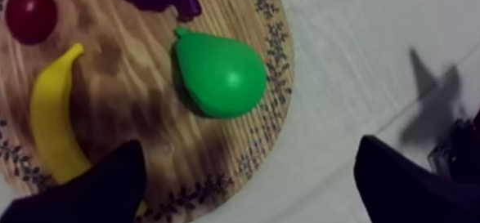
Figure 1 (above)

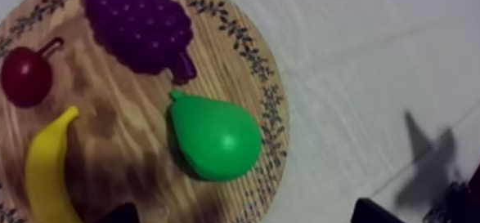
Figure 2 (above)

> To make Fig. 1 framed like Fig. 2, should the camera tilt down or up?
up
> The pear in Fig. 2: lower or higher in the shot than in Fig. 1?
lower
